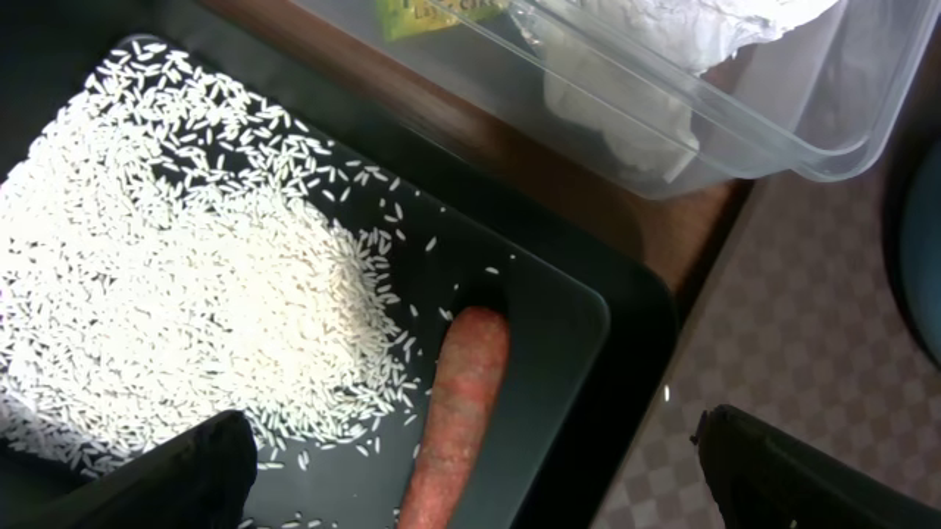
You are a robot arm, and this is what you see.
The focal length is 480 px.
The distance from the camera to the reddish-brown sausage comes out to 18.7 centimeters.
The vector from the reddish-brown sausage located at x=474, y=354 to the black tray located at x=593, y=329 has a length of 6.7 centimeters.
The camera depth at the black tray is 22.3 centimeters.
